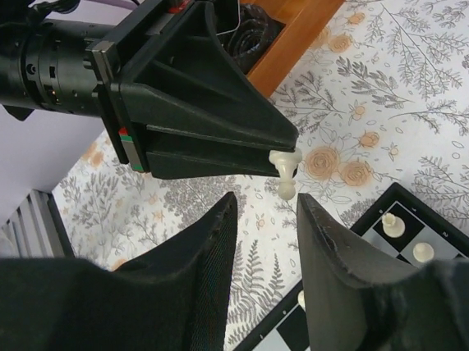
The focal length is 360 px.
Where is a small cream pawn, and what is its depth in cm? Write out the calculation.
Position in the image: (287, 160)
Edge pixels: (285, 152), (289, 198)
Size in pixels = √((289 − 285)² + (198 − 152)²) = 46 px
Physical size ≈ 2.1 cm
Depth = focal length × physical size / size in pixels = 360 × 2.1 / 46 = 16.4 cm
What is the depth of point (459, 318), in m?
0.031
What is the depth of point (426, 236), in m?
0.291
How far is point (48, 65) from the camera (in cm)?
19.2
